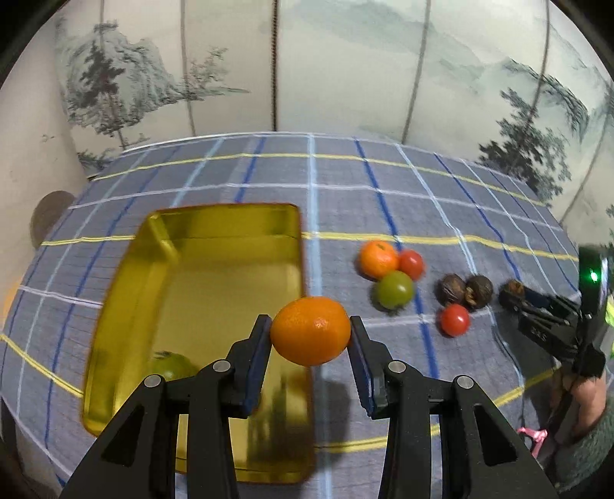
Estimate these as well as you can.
[request] The gold tin at (223, 246) is the destination. Which way should the green tomato at (394, 289) be pushed: left or right?
[reply] left
[request] Is the green tomato at (394, 289) narrow enough to fit between the fingers when they open to 20 mm?
[reply] no
